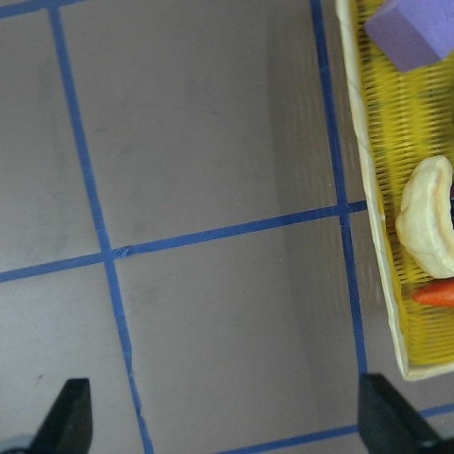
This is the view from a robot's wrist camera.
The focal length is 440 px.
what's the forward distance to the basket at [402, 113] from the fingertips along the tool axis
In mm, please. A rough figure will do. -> 275
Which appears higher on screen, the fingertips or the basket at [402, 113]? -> the basket at [402, 113]
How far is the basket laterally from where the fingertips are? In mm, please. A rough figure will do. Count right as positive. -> 189
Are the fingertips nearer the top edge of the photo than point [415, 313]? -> no
